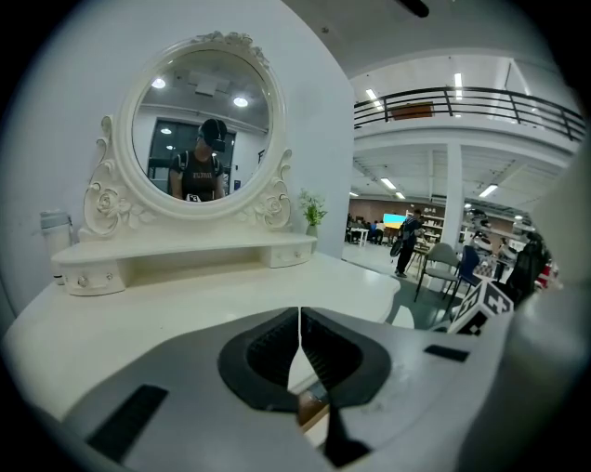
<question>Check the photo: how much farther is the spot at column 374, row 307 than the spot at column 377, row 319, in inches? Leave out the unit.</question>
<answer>1.5</answer>
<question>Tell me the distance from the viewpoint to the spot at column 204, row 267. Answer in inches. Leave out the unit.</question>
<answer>14.5</answer>
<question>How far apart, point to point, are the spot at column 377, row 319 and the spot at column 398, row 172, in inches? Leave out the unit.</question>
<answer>174.4</answer>
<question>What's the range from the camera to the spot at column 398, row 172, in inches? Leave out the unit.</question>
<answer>124.6</answer>
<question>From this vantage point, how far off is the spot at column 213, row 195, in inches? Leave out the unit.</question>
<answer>15.0</answer>
